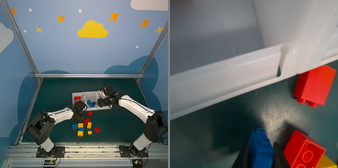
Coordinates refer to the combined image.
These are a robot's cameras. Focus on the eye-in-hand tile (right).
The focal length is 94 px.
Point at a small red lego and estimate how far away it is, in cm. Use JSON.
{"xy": [315, 85], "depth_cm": 9.8}
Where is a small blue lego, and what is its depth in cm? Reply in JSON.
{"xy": [259, 151], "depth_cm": 7.6}
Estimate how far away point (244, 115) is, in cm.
10.1
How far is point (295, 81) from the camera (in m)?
0.108
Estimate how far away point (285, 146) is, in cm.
11.8
